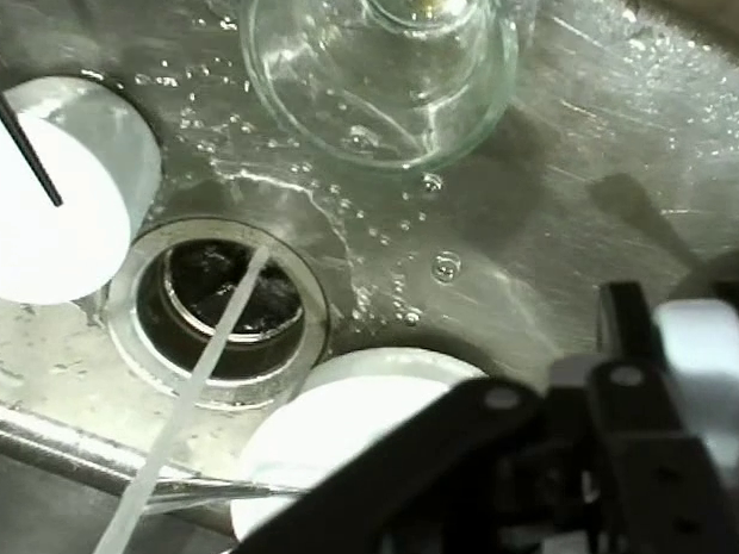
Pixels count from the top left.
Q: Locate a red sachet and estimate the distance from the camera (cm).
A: Not in view.
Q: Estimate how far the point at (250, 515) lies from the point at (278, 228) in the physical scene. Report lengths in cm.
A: 15
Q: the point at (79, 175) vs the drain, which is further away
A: drain
